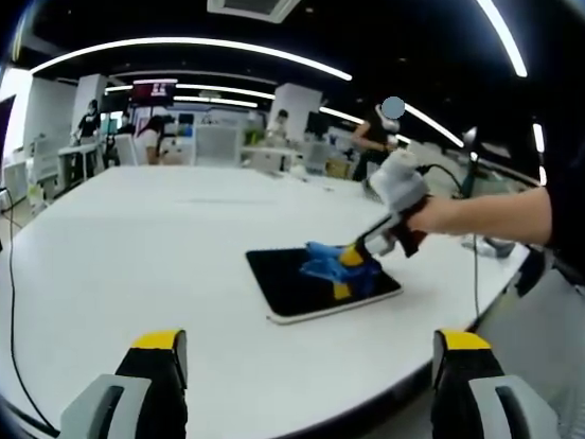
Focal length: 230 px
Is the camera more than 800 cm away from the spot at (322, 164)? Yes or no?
No.
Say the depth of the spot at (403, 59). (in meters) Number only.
2.658
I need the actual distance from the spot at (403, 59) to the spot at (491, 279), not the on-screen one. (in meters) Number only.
3.771
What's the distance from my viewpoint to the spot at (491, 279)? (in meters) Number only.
0.426
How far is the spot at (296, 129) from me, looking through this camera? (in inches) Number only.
206.7
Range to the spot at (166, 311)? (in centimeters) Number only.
21.8
